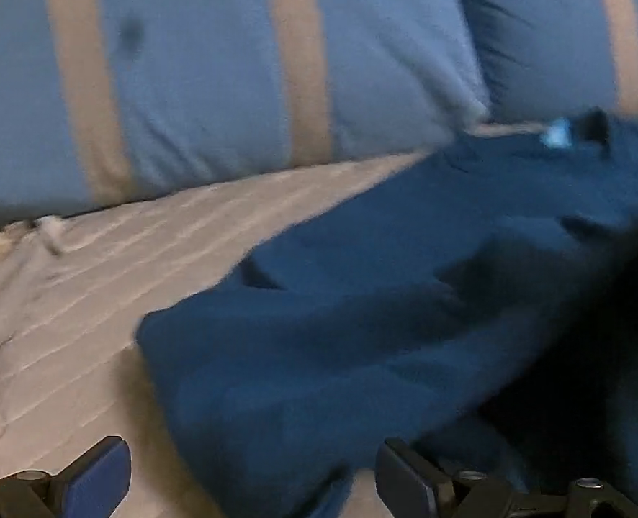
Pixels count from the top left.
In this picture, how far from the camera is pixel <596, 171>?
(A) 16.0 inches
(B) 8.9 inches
A
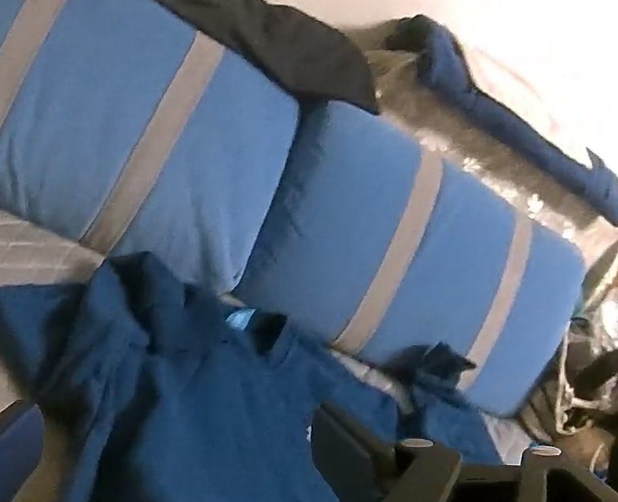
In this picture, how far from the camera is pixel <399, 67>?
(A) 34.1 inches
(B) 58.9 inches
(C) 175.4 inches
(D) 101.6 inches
A
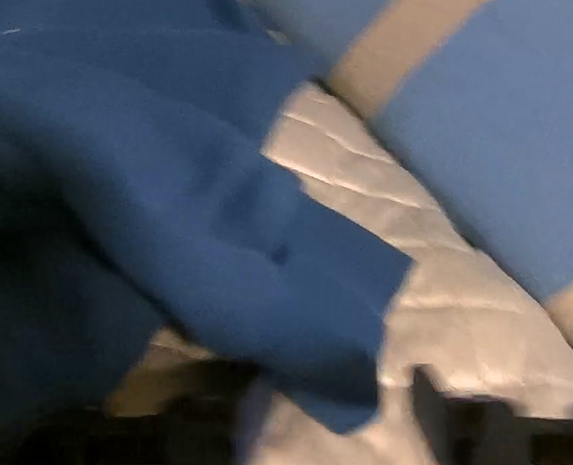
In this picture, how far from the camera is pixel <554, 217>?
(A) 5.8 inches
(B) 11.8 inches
B
